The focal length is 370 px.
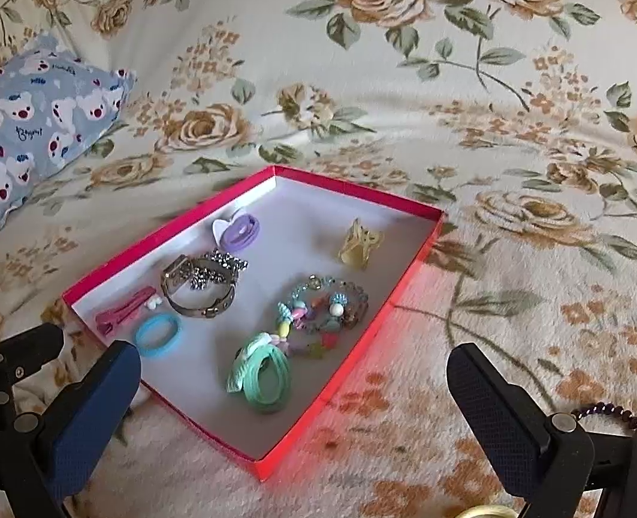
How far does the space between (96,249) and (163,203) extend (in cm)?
10.2

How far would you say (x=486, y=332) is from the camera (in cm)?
23.8

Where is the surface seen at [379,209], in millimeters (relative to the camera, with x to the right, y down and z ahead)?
(62, -50, 368)

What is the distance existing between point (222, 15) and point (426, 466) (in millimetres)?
694

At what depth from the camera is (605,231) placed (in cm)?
31.1

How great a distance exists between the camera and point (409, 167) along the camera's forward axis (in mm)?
458

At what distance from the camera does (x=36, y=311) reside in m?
0.278

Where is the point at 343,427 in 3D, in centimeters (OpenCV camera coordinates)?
(1.5, 9.2, 18.7)

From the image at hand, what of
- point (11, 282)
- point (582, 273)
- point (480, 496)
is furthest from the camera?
point (11, 282)

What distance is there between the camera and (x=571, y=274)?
0.269 meters

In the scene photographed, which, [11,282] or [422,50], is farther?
[422,50]

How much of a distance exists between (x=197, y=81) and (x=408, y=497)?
66.4cm

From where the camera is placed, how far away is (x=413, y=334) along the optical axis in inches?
9.61

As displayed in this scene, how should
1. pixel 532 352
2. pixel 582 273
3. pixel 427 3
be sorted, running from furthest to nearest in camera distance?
1. pixel 427 3
2. pixel 582 273
3. pixel 532 352

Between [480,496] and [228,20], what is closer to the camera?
[480,496]

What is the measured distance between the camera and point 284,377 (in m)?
0.214

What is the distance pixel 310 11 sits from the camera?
511mm

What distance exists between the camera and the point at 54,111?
507 mm

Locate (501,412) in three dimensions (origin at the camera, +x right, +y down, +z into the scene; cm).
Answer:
(4.6, 3.8, 7.7)

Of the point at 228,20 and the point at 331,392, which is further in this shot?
the point at 228,20

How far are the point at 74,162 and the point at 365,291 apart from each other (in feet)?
2.089

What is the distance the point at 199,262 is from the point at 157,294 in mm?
46

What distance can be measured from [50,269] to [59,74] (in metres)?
0.457
